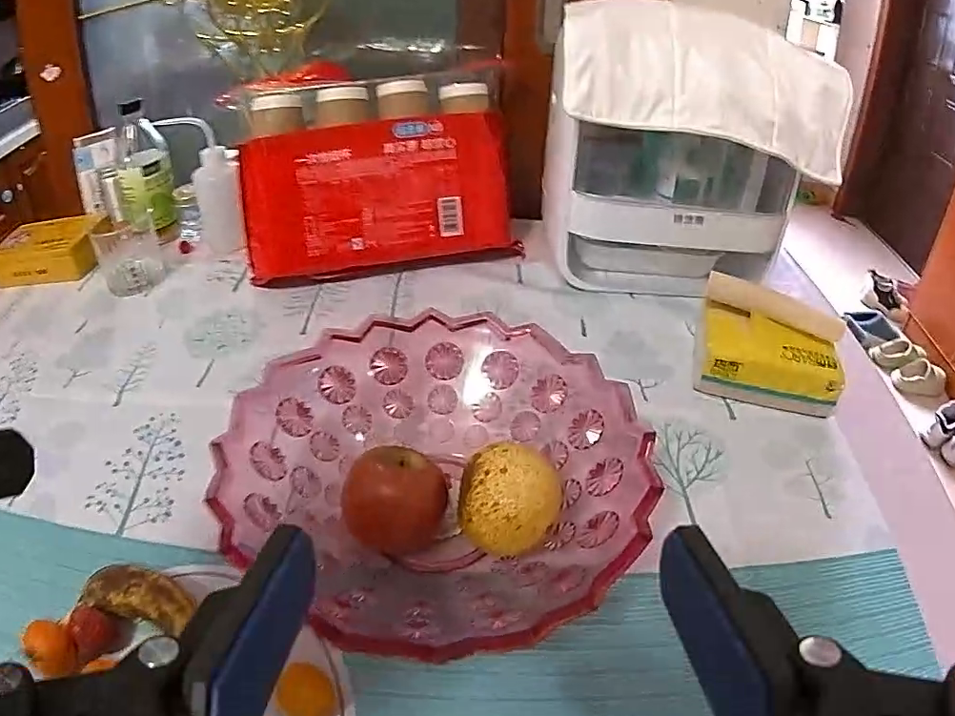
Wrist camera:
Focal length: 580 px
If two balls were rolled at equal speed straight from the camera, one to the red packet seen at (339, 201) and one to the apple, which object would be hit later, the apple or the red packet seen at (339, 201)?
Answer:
the red packet
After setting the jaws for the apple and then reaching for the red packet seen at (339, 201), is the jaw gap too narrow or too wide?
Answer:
too narrow
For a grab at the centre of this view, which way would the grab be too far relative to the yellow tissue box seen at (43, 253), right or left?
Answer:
right
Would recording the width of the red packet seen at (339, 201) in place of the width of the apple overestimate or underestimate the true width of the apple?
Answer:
overestimate
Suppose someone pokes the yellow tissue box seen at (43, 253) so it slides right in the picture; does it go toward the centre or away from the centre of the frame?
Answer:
toward the centre
